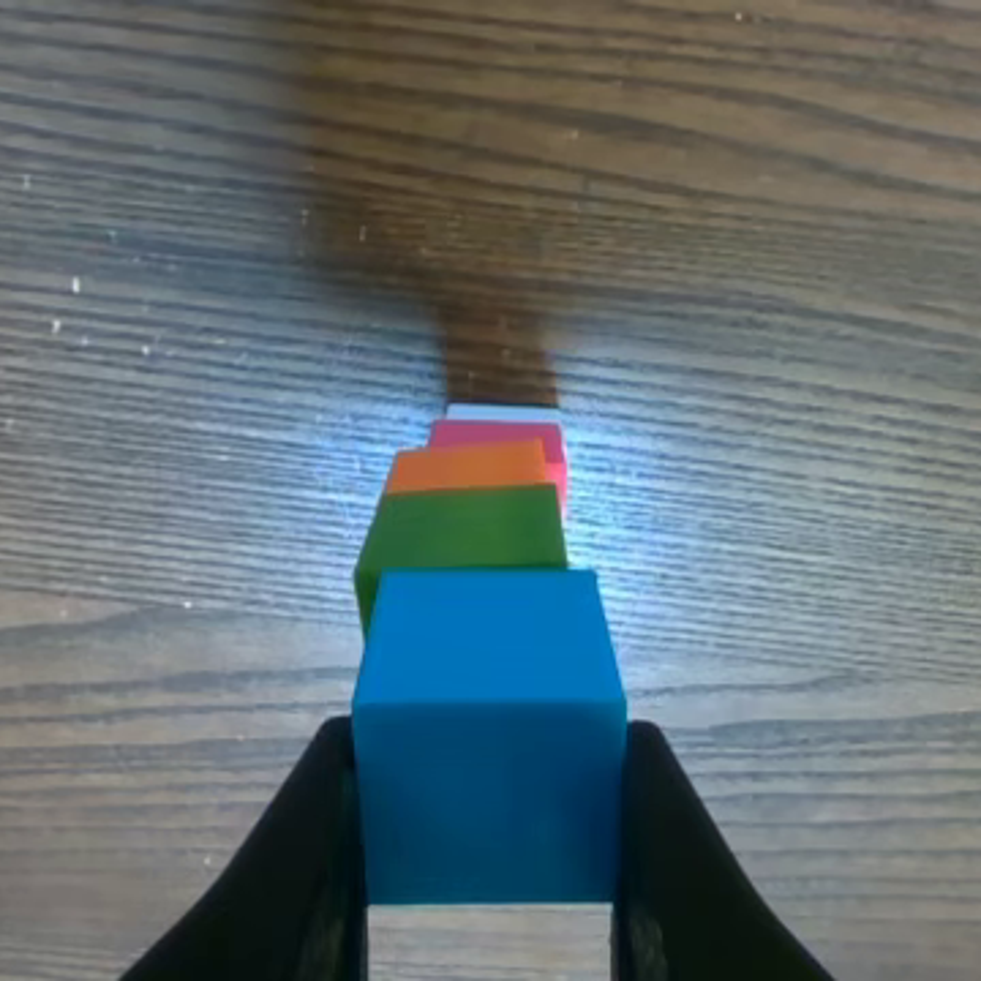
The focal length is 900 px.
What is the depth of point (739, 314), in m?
0.196
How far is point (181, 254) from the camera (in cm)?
19.4
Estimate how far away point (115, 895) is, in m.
0.259
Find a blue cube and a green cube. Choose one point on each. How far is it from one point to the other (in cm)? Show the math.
Blue cube: pixel (486, 707), depth ≈ 8.3 cm
Green cube: pixel (445, 530), depth ≈ 12.0 cm
Gap in the image plane ≈ 1.6 cm
Depth gap = 12.0 - 8.3 = 3.7 cm
Distance = √(gap in the image plane² + depth gap²) = √(1.6² + 3.7²) = 4.0 cm
